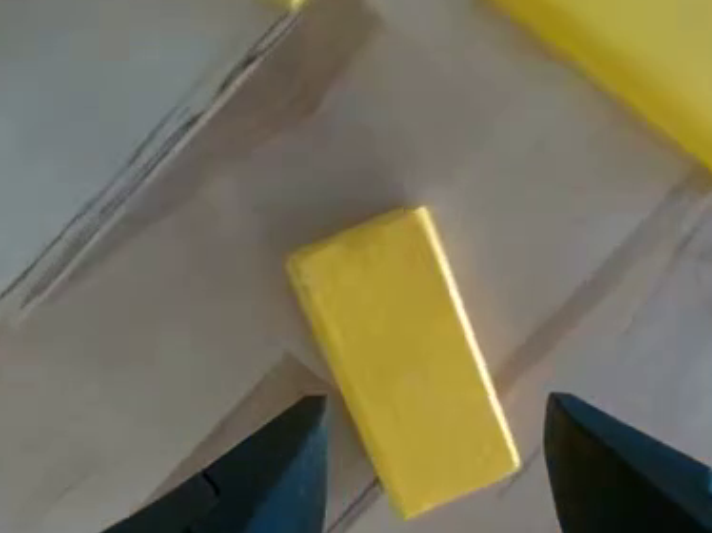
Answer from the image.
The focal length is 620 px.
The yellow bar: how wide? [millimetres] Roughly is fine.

Roughly 29mm.

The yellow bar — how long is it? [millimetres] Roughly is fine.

Roughly 61mm.

